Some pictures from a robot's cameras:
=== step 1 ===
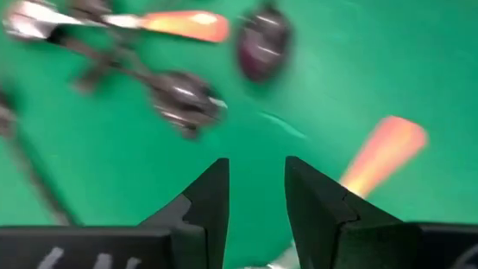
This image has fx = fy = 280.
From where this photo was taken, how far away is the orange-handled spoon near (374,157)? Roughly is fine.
0.19 meters.
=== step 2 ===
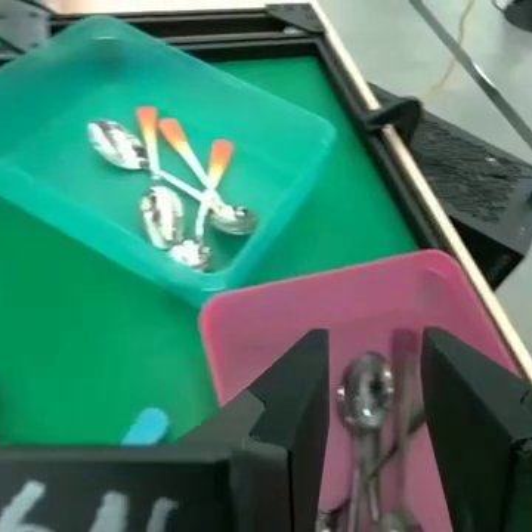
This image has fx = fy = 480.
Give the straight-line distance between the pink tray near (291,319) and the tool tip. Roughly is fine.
0.24 meters.
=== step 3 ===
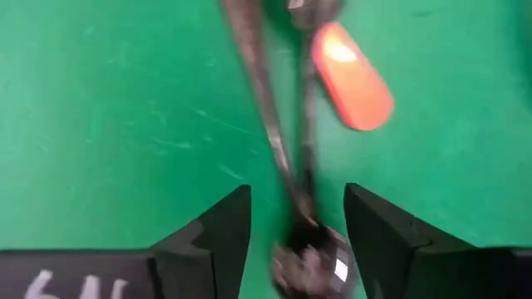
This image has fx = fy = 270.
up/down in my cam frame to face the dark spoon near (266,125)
Up.
